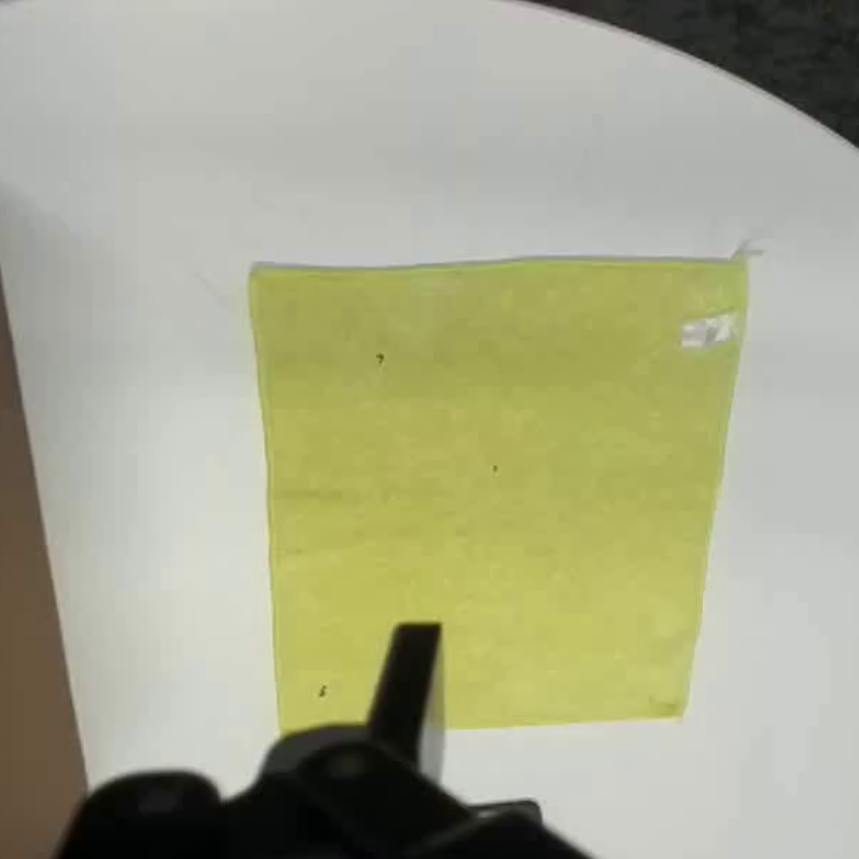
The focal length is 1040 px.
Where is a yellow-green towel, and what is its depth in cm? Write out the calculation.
Pixel: (496, 395)
Edge pixels: (269, 498), (716, 488)
Size in the image = sqrt((716 - 269)**2 + (498 - 488)**2) = 447 px
Physical size ~ 31.3 cm
Distance from the camera = focal length * physical size / size in the image = 1040 * 31.3 / 447 = 72.8 cm
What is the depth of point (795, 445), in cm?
73.5
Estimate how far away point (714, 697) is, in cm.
83.3
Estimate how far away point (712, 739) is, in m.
0.853
